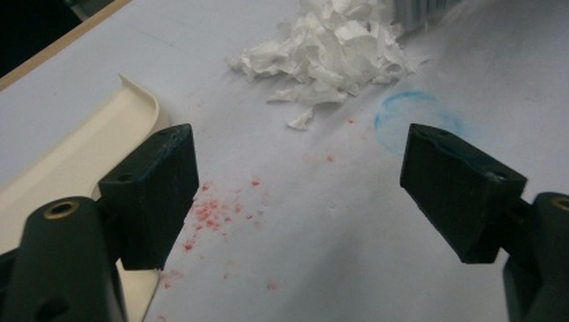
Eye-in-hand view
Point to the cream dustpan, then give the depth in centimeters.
<82, 161>, 22 centimeters

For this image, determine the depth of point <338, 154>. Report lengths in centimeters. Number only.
17

